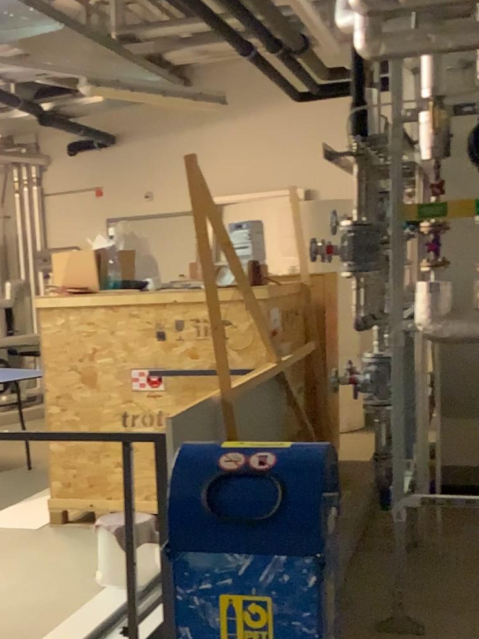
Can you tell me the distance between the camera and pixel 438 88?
376 centimetres

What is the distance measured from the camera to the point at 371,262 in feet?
13.6

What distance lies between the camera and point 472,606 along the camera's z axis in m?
4.32

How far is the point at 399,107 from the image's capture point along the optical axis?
3888 mm

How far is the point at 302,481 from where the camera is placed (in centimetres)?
242

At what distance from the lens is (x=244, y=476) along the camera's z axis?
244 centimetres

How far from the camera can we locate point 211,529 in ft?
7.98

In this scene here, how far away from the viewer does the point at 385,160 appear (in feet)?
13.3

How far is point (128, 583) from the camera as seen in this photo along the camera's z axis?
4191mm
